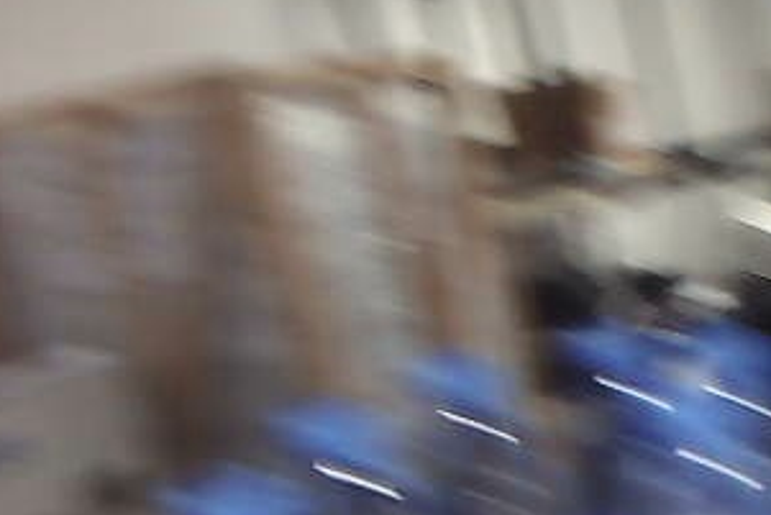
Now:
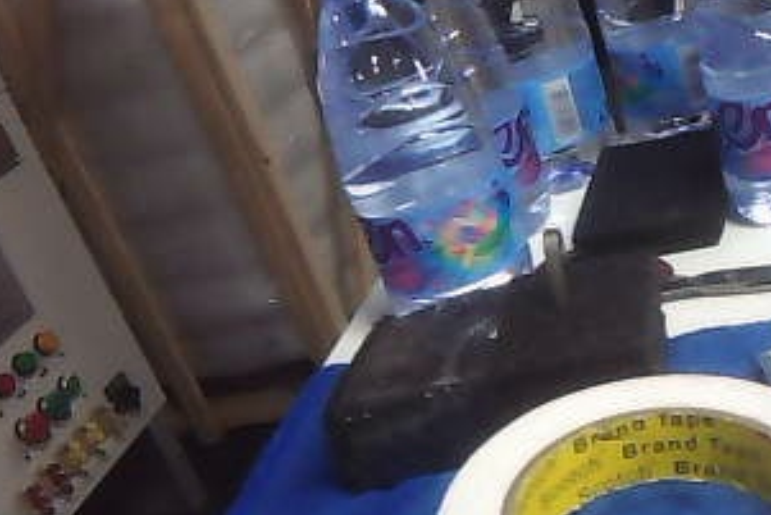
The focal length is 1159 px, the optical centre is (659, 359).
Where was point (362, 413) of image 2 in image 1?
out of view
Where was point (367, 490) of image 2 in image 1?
out of view
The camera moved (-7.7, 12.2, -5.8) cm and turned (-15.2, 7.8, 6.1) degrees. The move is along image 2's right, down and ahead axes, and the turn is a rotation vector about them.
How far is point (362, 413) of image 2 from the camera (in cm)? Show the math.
In image 1: out of view, so can't triangulate
Depth by eye: about 38.7 cm
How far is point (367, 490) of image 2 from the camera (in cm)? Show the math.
In image 1: out of view, so can't triangulate
Depth by eye: about 38.9 cm
